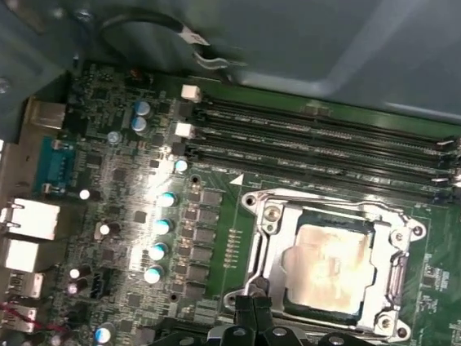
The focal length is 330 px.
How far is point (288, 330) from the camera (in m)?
0.115
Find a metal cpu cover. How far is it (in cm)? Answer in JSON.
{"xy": [341, 264], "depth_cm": 17.0}
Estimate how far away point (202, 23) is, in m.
0.133
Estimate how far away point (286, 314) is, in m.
0.172
